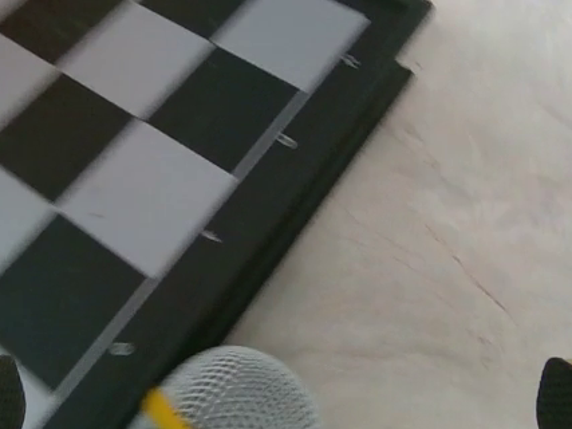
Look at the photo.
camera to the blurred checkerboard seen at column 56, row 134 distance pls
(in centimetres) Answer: Approximately 17.1 centimetres
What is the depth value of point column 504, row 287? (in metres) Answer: Approximately 0.189 metres
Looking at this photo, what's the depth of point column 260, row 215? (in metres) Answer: Approximately 0.158 metres
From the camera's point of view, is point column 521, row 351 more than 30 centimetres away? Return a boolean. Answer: False
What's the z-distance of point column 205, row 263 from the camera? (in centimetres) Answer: Approximately 15.2 centimetres
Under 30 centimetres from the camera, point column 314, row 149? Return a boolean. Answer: True
